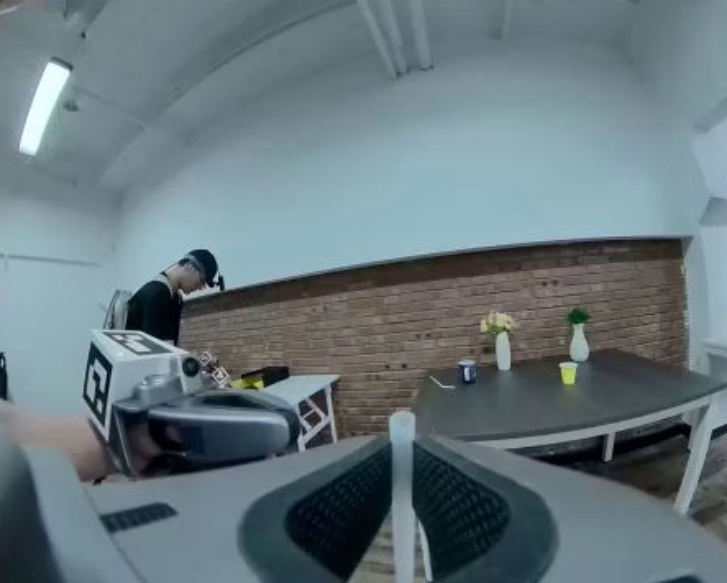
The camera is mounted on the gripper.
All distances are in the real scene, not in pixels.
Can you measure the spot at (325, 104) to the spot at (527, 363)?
2.21 meters
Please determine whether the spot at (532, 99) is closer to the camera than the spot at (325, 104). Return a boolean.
true
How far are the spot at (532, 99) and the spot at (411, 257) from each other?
1.35 meters
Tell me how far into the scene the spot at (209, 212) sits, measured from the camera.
1.93 meters
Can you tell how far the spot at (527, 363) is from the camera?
1.15 meters
